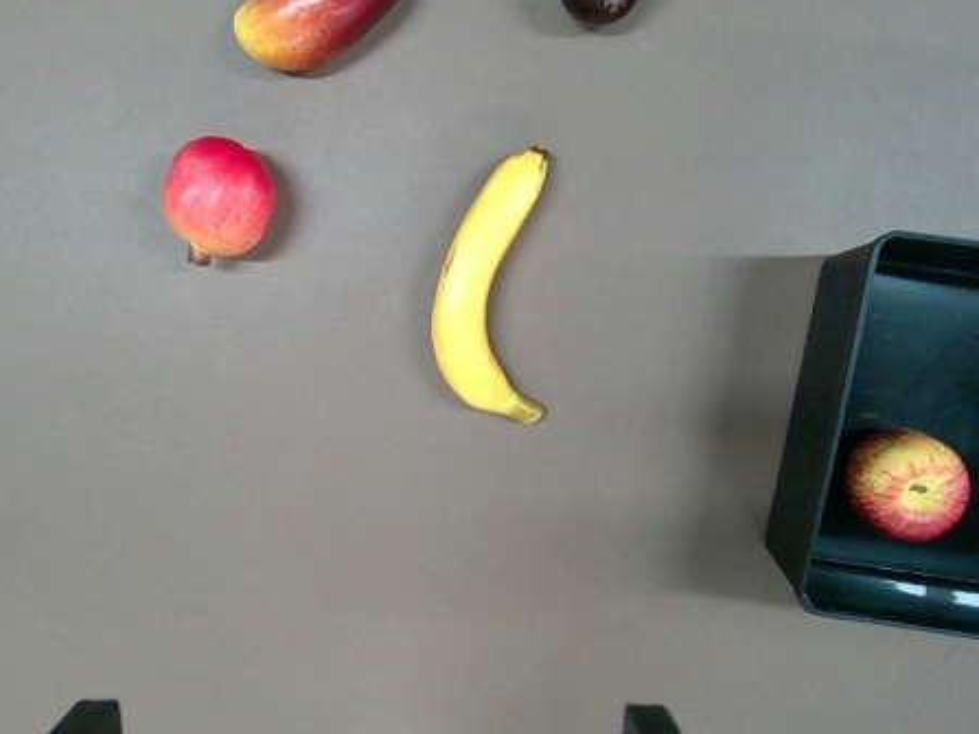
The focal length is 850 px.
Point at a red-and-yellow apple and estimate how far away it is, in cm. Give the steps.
Position in the image: (907, 485)
Edges: (908, 430), (908, 542)
Span in the image = 542 − 430 = 112 px
Physical span ≈ 7.4 cm
Depth = focal length × physical span / span in the image = 850 × 7.4 / 112 = 56.2 cm
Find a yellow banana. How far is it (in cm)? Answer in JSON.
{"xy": [478, 288], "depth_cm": 58.7}
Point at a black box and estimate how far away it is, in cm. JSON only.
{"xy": [813, 419], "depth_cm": 56.3}
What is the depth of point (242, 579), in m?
0.674
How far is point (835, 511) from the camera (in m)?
0.620
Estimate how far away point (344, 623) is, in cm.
67.3
